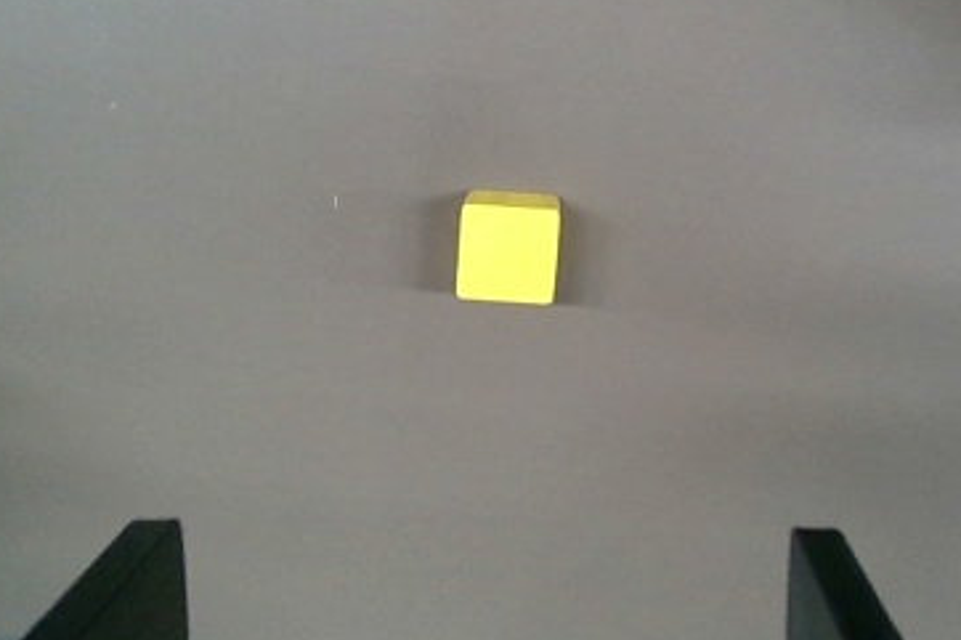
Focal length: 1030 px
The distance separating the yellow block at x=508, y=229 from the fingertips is 358 mm.
